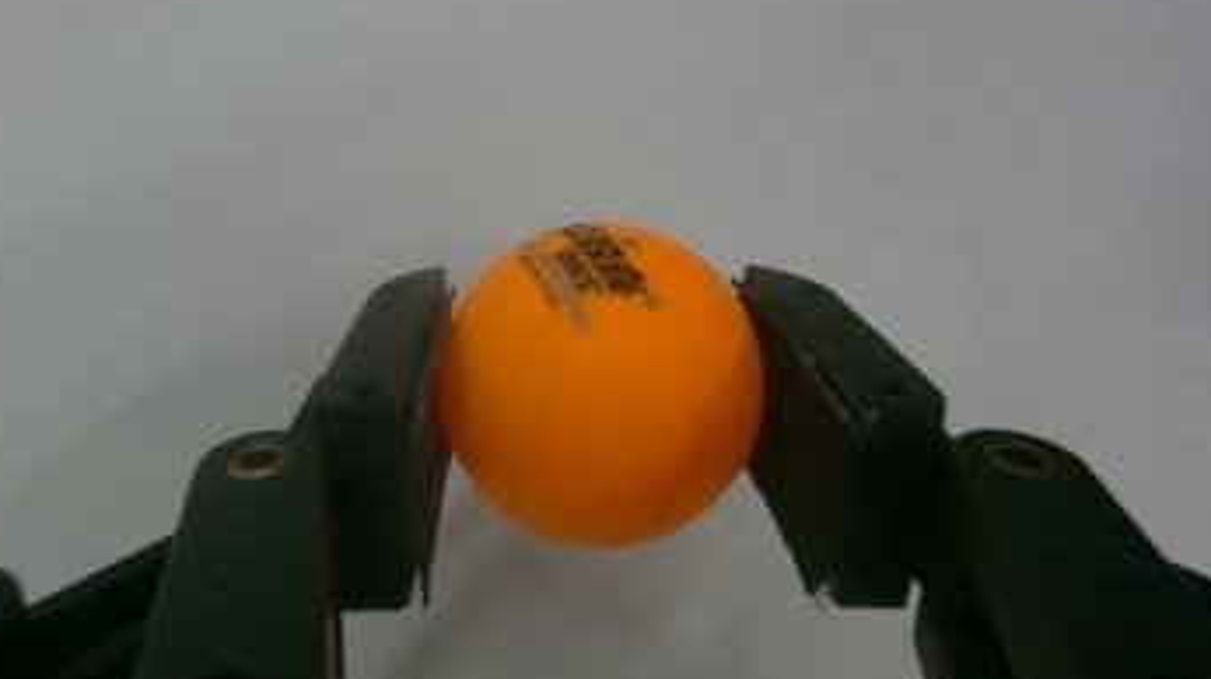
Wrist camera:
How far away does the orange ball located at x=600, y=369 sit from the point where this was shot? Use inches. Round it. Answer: 3
